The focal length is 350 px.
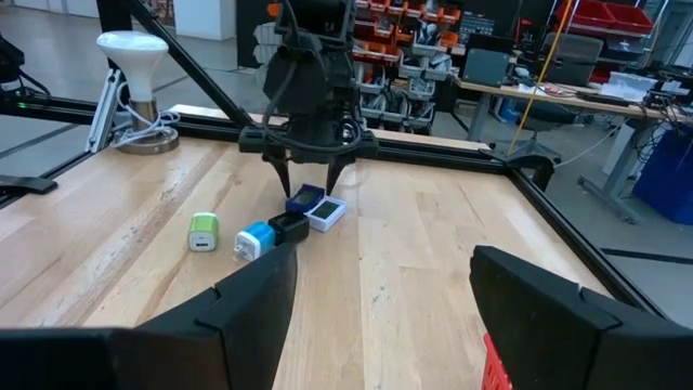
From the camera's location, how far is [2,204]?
408 mm

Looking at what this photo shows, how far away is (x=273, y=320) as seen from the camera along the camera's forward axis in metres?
0.083

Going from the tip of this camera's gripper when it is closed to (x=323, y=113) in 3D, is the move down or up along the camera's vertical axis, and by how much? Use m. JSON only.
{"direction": "up", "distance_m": 0.114}

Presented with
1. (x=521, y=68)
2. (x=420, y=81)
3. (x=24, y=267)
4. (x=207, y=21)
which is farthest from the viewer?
(x=207, y=21)

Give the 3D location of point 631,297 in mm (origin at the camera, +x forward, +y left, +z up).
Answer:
(384, -314, -111)

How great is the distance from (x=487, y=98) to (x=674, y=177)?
1533 millimetres

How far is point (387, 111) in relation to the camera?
2.258 metres

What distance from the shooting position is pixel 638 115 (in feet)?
7.048

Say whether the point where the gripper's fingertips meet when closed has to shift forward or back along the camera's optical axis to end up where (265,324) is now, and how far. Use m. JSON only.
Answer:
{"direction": "back", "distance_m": 0.031}

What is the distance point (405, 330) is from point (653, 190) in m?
3.316

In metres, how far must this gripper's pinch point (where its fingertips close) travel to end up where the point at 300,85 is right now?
0.279

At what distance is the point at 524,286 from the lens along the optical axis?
77mm

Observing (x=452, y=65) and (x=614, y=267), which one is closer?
(x=614, y=267)

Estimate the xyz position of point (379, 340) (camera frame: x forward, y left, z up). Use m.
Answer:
(0.311, -0.028, -0.128)

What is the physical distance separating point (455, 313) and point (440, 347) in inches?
1.92

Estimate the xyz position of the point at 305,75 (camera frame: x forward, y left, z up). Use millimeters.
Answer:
(345, 42, 120)

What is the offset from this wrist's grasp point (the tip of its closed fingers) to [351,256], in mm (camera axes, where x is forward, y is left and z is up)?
(300, 7, -50)

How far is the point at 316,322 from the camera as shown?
320 mm

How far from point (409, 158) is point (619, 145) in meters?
2.980

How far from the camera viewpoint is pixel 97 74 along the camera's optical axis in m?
3.109

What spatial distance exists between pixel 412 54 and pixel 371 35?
26.7cm

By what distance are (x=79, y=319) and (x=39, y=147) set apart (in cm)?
270.4

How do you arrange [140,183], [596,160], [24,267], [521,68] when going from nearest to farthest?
[24,267]
[140,183]
[521,68]
[596,160]

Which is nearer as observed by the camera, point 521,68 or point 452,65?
point 452,65

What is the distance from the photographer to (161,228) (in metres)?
0.409

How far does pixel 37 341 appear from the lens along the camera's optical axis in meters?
0.035
